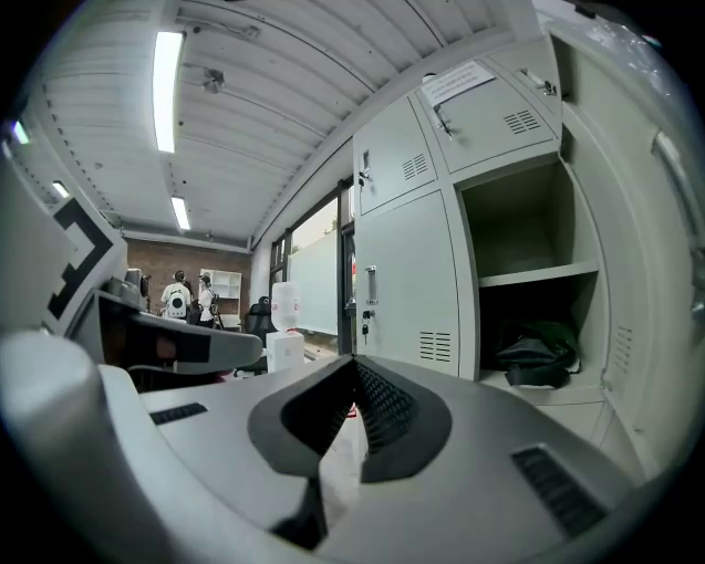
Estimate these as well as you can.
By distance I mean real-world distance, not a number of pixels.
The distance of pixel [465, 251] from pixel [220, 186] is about 3.29 m.
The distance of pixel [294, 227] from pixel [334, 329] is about 2.19 m.
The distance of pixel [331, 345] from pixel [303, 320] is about 0.66 m.
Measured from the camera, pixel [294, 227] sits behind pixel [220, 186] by 1.01 m.
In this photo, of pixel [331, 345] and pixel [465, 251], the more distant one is pixel [331, 345].
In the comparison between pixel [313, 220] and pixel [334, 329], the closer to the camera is pixel [334, 329].
